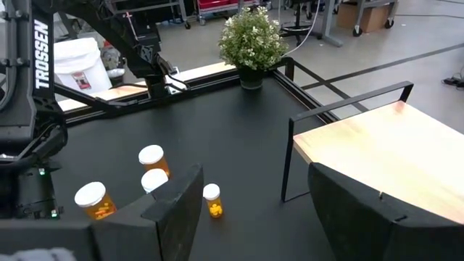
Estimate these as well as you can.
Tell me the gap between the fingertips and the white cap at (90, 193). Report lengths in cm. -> around 37.4 cm
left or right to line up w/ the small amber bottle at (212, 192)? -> left
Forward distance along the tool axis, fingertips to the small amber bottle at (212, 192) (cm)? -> around 21.4 cm
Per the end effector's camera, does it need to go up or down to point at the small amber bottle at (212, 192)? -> down
